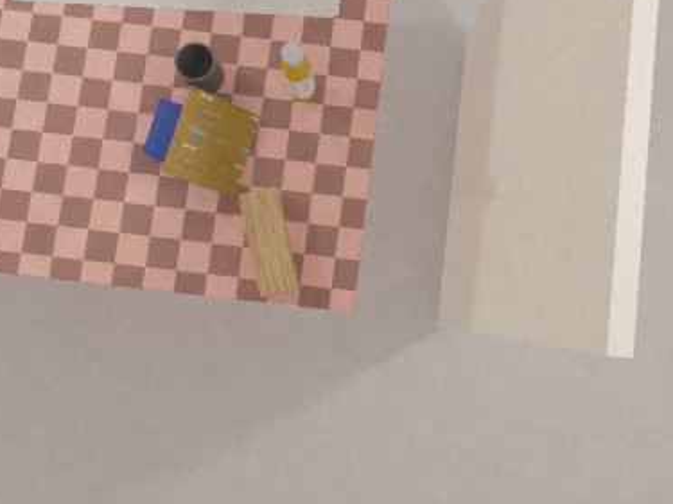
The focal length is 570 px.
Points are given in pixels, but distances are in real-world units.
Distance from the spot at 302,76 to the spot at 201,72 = 19.7cm
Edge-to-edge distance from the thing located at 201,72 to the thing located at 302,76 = 10.8cm
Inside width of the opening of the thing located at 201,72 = 5.5cm
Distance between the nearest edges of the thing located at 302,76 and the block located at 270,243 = 15.1cm
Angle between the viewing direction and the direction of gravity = 7°
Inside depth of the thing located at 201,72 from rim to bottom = 4.7cm
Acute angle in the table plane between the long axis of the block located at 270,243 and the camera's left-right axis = 77°
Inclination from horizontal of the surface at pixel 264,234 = 0°
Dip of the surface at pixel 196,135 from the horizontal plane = 29°
